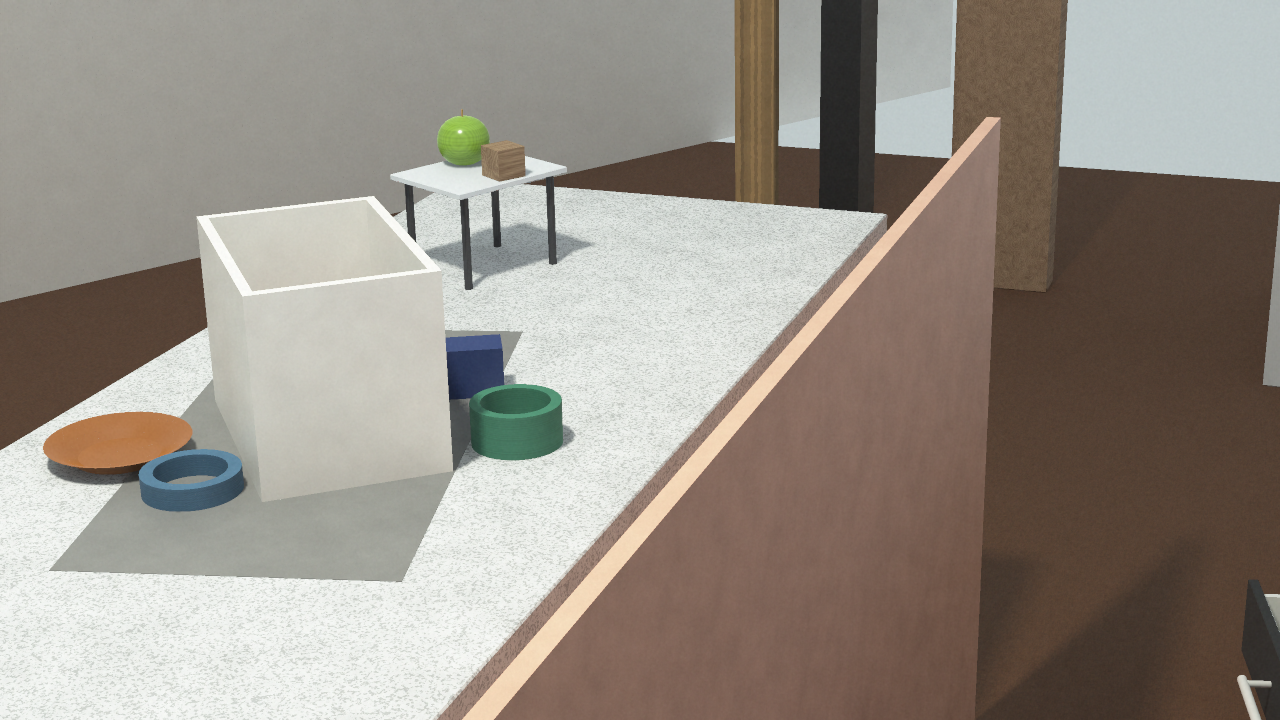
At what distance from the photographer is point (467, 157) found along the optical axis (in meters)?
2.693

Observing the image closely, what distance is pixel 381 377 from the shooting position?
6.651 ft

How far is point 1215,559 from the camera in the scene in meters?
3.762

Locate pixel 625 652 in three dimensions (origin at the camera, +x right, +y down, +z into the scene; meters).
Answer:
(-0.011, 0.228, 1.560)

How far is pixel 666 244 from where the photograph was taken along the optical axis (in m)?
2.822

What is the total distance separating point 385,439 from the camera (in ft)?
6.728

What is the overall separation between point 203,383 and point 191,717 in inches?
30.52

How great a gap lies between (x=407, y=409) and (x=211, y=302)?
0.971 feet

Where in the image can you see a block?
(473,364)

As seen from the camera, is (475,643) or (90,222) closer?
(475,643)

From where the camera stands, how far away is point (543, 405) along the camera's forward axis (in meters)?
2.172

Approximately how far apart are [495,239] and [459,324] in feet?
1.071

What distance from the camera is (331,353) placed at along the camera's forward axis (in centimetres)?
200.0

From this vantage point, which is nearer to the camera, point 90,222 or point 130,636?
point 130,636

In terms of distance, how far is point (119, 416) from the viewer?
2202 mm

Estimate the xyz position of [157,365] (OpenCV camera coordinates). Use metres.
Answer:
(-0.580, 0.007, 2.406)

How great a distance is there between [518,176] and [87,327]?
278.5cm

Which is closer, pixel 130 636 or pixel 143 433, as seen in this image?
pixel 130 636
